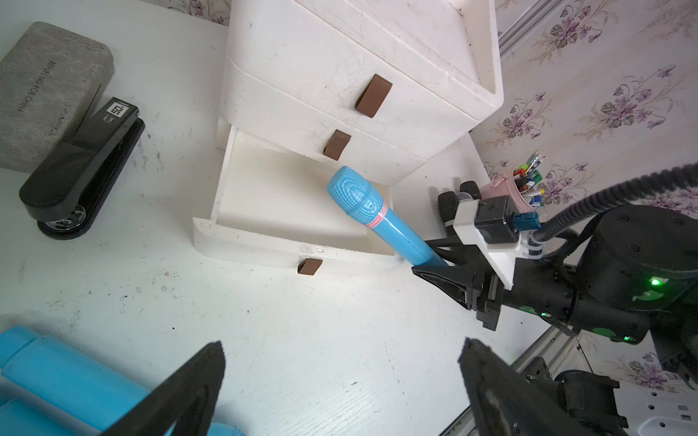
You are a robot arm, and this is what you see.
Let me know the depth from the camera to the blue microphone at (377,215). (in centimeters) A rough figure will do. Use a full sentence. Measured from the camera, the blue microphone at (377,215) is 27 centimeters away.
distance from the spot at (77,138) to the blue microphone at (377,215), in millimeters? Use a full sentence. The 3D distance between the spot at (77,138) and the blue microphone at (377,215) comes to 304 millimeters.
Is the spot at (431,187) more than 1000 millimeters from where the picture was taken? No
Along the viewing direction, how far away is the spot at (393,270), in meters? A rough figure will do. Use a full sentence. The camera sees the spot at (393,270) at a depth of 0.43 meters.
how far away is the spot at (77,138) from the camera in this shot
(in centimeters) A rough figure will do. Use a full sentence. Relative to the camera, the spot at (77,138) sits at a depth of 24 centimeters.
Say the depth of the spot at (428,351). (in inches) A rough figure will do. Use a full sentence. From where the picture was taken, the spot at (428,351) is about 16 inches away.
